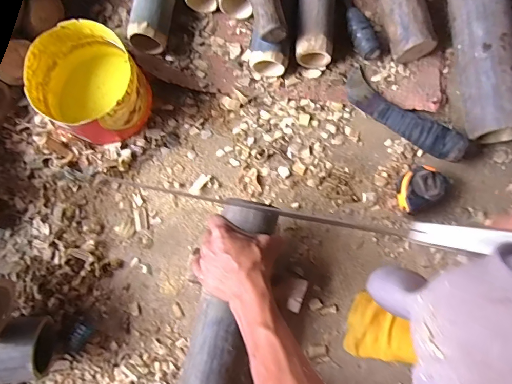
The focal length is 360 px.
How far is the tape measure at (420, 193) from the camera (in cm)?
54.2
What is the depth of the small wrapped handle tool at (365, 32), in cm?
57.8
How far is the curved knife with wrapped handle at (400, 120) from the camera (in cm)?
55.9
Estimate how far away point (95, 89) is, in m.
0.494
